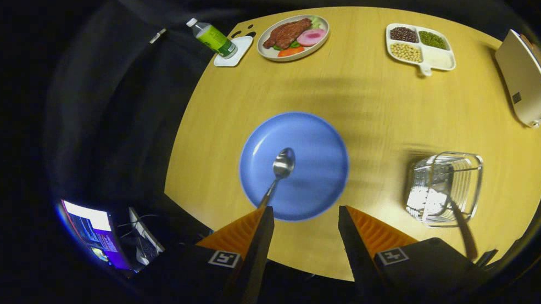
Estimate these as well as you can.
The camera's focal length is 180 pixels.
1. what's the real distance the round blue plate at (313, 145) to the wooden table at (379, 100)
Around 15.6 cm
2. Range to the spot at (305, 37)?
Around 36.9 cm
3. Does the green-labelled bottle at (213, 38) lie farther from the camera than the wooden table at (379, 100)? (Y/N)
Y
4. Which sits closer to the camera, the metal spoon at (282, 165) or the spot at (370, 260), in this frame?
The spot at (370, 260)
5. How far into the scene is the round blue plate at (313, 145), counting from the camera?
Around 31.2 cm
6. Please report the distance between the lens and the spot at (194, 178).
Around 47.9 cm
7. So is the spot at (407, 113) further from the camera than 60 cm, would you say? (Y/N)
N
